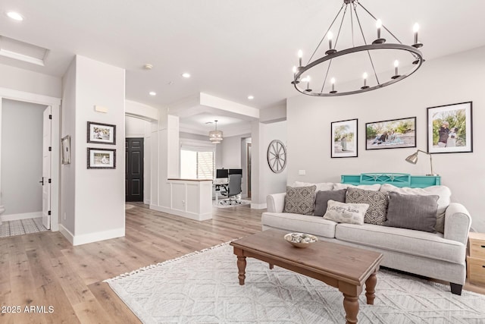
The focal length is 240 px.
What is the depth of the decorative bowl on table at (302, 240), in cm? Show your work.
Endpoints: (283, 236), (317, 240)
Actual span ≈ 30.9 cm
Span in the image = √((317 - 283)² + (240 - 236)²) = 34 px
Depth = focal length × actual span / span in the image = 240 × 30.9 / 34 = 218.1 cm
